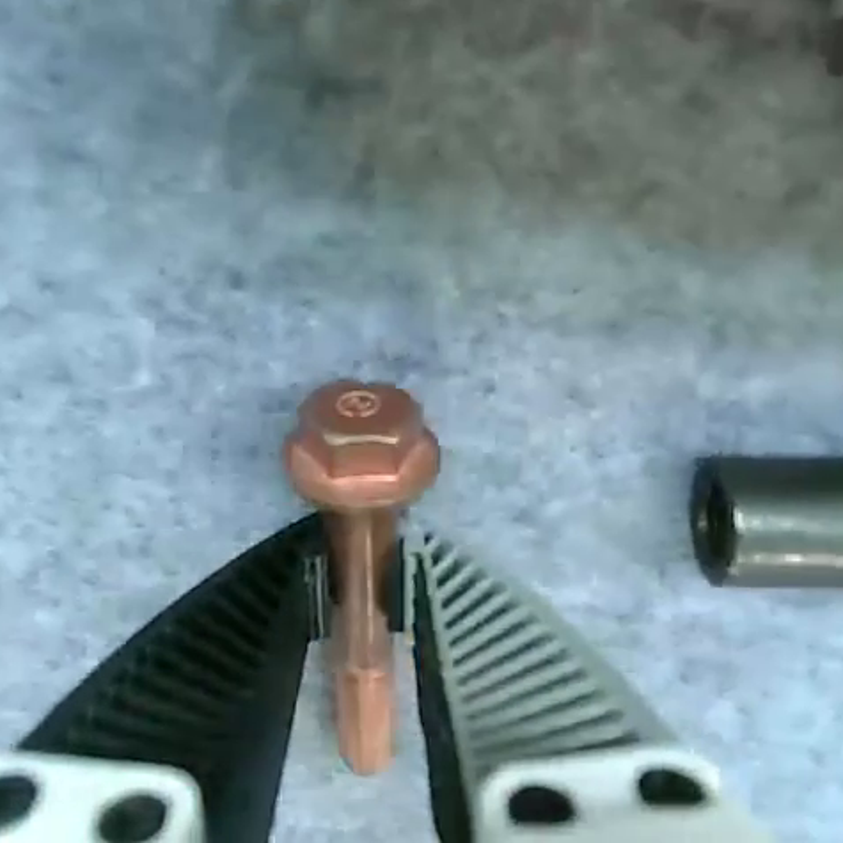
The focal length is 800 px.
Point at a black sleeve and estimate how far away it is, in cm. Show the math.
Location: (826, 517)
Endpoints: (819, 586), (821, 458)
Span in pixels = sqrt((821 - 819)**2 + (586 - 458)**2) = 128 px
True span ~ 1.6 cm
Distance from the camera = focal length * true span / span in pixels = 800 * 1.6 / 128 = 10.0 cm
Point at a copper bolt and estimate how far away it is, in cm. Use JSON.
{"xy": [359, 456], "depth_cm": 9.8}
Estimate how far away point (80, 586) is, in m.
0.13
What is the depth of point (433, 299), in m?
0.10
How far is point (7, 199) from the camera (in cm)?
9.7
